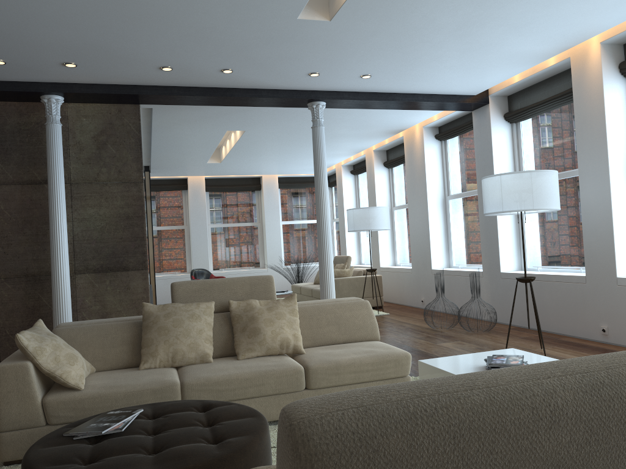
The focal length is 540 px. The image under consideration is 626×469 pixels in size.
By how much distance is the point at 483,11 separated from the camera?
14.6 feet

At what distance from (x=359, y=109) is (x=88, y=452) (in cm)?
604

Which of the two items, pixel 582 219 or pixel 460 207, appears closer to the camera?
pixel 582 219

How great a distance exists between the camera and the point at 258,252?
13791 mm

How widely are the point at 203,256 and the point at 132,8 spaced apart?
9.39 meters

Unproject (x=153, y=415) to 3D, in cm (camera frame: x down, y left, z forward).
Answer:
(91, 80, 272)

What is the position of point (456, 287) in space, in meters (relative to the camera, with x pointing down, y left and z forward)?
(0.80, -2.14, 8.10)

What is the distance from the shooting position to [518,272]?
679 centimetres

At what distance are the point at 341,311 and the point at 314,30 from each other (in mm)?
2398

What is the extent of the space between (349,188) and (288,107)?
5.61 metres

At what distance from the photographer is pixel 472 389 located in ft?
2.42

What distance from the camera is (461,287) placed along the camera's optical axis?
795 centimetres

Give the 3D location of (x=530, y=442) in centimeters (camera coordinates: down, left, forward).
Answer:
(29, -30, 74)

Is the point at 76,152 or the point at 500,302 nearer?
the point at 76,152

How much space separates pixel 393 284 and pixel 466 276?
98.1 inches

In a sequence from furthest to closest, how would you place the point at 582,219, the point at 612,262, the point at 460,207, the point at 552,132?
1. the point at 460,207
2. the point at 552,132
3. the point at 582,219
4. the point at 612,262

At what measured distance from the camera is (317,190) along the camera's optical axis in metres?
6.55

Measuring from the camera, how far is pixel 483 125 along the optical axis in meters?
7.25

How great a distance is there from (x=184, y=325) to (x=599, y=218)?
4.23 m

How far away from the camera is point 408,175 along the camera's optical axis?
9404 millimetres

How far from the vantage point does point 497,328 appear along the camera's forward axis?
6.72m

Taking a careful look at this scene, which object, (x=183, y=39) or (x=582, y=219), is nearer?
(x=183, y=39)

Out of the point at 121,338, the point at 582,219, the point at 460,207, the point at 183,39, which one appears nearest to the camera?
the point at 121,338
